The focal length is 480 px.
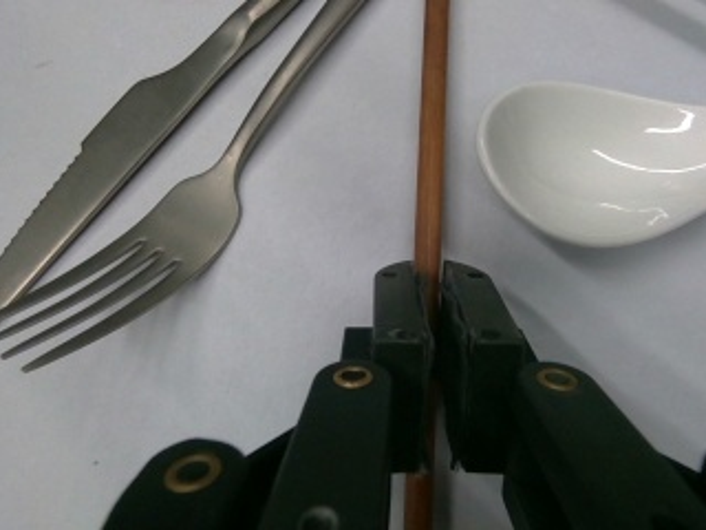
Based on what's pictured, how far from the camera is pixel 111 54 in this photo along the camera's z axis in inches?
5.98

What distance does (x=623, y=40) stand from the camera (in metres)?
0.132

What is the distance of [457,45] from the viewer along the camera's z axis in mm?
138

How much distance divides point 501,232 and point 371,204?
0.033m

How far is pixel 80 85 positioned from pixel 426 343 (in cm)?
13.8

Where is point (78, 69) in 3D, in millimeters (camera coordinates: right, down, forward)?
(-84, -60, 152)

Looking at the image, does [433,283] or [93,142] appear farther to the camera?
[93,142]

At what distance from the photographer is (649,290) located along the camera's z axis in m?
0.108

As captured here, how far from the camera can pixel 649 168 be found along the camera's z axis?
0.109 metres

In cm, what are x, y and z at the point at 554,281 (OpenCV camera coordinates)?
(4.8, 0.4, 11.1)

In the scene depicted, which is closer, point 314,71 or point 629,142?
point 629,142

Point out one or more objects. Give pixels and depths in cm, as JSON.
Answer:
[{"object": "single brown chopstick", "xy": [431, 133], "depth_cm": 12.3}]

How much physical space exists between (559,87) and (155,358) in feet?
0.380

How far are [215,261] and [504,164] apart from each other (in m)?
0.074

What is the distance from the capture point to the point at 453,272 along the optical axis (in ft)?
0.296

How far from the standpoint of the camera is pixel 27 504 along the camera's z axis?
10.9cm

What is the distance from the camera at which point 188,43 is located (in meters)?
0.149

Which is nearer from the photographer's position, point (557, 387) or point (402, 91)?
point (557, 387)
